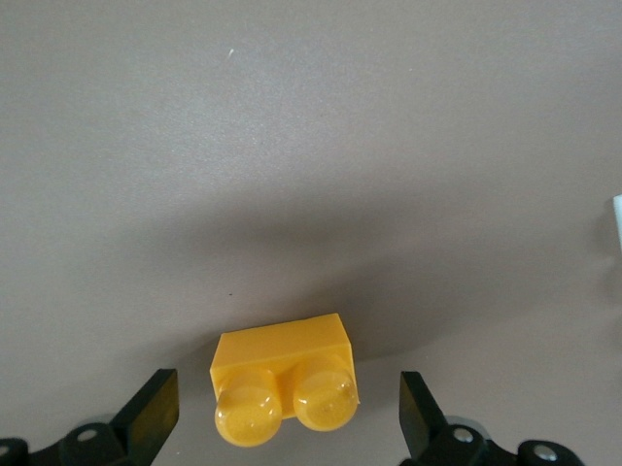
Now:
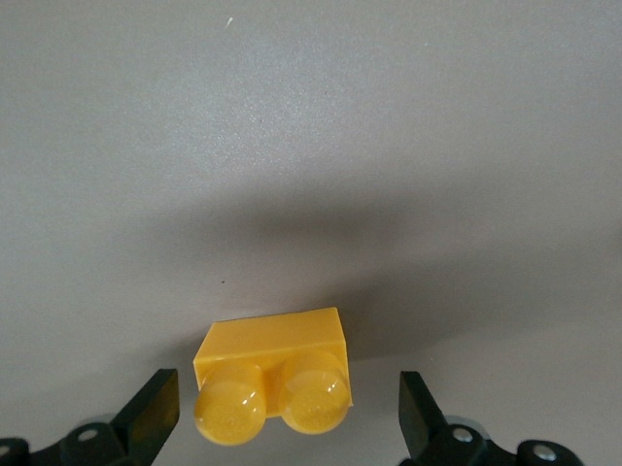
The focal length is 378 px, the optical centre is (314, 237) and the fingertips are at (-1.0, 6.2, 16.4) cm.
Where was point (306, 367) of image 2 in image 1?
[316, 370]
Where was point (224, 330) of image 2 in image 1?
[235, 339]
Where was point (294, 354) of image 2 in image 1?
[304, 358]
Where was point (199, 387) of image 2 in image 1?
[217, 393]
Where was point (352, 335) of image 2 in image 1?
[355, 337]
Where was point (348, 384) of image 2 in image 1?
[355, 384]
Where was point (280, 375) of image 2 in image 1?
[292, 378]
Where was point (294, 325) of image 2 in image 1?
[301, 331]
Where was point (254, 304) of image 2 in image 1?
[260, 313]
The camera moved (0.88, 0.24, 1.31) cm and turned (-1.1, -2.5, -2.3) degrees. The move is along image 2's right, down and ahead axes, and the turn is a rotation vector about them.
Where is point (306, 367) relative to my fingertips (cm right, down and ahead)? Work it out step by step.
In image 1: (316, 370)
Lens distortion: small
With the camera's turn undone = (316, 370) rotated by (1.1, 2.5, 2.3) degrees = (327, 362)
Shift in x = 327 - 306 = 21 px
Pixels from centre = 327 - 314 = 13 px
Depth = (focal length × move right - pixels from centre × move ahead) / shift = (378 × 0.88 - 13 × 1.31) / 21 = (332.64 - 17.03) / 21 = 315.61 / 21 = 15.0 cm
Right of the camera = (x - centre x) × depth / focal length = (306 - 314) × 15.0 / 378 = -0.3 cm
Down from the camera = (y - centre y) × depth / focal length = (367 - 237) × 15.0 / 378 = 5.2 cm
From the fingertips = (right, down, depth) - fingertips = (-0.3, 5.2, 15.0) - (-1.0, 6.2, 16.4) = (0.7, -1.0, -1.4) cm
Is that point where the fingertips would close? maybe
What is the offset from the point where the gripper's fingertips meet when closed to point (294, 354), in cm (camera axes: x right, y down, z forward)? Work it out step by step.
In image 1: (304, 358)
Lens distortion: small
With the camera's turn undone = (304, 358) rotated by (1.1, 2.5, 2.3) degrees = (316, 350)
Shift in x = 316 - 294 = 22 px
Pixels from centre = 316 - 314 = 2 px
Depth = (focal length × move right - pixels from centre × move ahead) / shift = (378 × 0.88 - 2 × 1.31) / 22 = (332.64 - 2.62) / 22 = 330.02 / 22 = 15.0 cm
Right of the camera = (x - centre x) × depth / focal length = (294 - 314) × 15.0 / 378 = -0.8 cm
Down from the camera = (y - centre y) × depth / focal length = (354 - 237) × 15.0 / 378 = 4.6 cm
From the fingertips = (right, down, depth) - fingertips = (-0.8, 4.6, 15.0) - (-1.0, 6.2, 16.4) = (0.2, -1.6, -1.4) cm
Is that point where the fingertips would close? maybe
